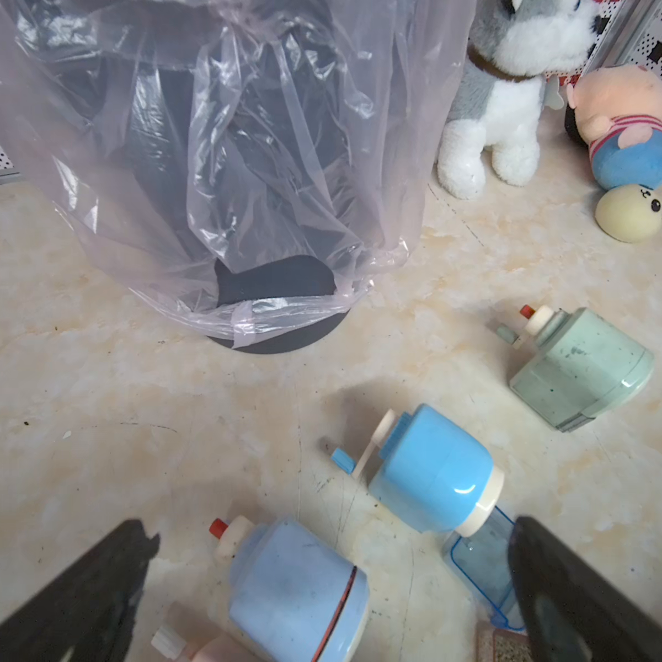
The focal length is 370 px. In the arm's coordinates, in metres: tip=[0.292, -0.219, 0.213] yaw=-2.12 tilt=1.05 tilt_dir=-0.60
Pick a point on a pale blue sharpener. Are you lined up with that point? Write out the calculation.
Pale blue sharpener: pixel (438, 479)
Where the gripper would land if it went straight down: (306, 562)
Error right in the picture ~ 0.079 m
Error up in the picture ~ 0.041 m
Picture right, in the arm's axes = (cos(yaw), sin(yaw)) = (cos(-2.12), sin(-2.12)) = (-0.522, -0.853)
Picture up, in the arm's axes = (-sin(yaw), cos(yaw)) = (0.853, -0.522)
Move = error right * picture right + error up * picture up = 0.079 * (-0.522, -0.853) + 0.041 * (0.853, -0.522) = (-0.006, -0.089) m
New position = tip + move = (0.292, -0.219) + (-0.006, -0.089) = (0.286, -0.308) m
Distance to move = sqrt((-0.006)**2 + (-0.089)**2) = 0.089 m
Lined up (within 0.02 m)? 0.089 >= 0.02, so no
